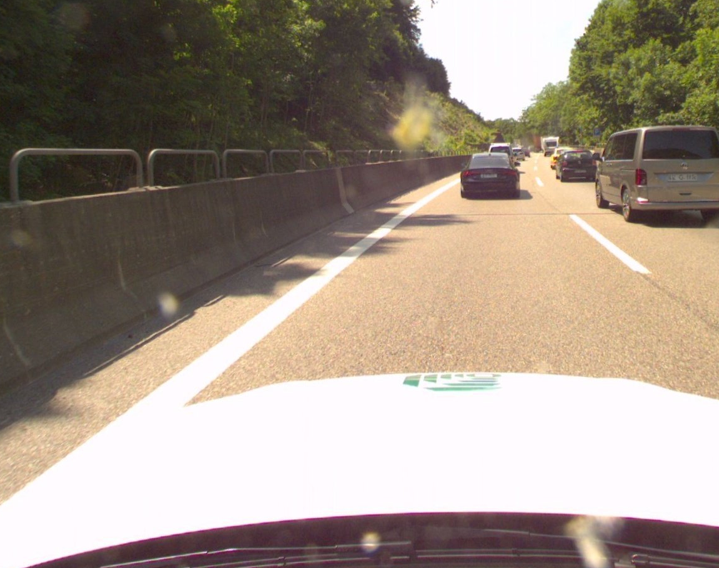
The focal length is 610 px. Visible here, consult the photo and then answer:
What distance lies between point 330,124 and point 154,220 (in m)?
52.9

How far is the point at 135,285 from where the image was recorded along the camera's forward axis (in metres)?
6.11

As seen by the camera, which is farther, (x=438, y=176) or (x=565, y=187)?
(x=438, y=176)

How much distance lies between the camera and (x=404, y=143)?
64.7m

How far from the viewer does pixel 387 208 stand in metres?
16.0

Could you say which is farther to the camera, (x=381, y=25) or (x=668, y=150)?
(x=381, y=25)

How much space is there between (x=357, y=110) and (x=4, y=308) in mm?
63138

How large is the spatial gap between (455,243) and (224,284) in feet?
12.9

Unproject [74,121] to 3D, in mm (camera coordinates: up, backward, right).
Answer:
(6833, -26519, -11834)

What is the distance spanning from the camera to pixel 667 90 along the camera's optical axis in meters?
43.6

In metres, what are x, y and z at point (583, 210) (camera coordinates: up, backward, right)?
(1.66, -13.93, 5.38)

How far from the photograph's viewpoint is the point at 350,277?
24.9 feet

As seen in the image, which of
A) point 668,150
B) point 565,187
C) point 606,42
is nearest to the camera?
point 668,150

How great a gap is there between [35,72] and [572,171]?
20605 millimetres

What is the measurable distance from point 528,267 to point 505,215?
19.8ft

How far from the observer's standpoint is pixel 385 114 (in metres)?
75.8

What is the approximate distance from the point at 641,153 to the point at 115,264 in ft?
29.6

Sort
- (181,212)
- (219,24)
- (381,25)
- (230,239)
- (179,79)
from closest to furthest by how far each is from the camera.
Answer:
1. (181,212)
2. (230,239)
3. (179,79)
4. (219,24)
5. (381,25)

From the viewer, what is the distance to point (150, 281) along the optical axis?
6.44 metres

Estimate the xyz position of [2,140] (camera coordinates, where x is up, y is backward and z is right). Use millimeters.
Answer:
(4502, -19919, -10893)

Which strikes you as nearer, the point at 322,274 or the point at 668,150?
the point at 322,274

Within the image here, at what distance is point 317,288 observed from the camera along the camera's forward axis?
7056 millimetres

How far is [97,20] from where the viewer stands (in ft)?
93.3
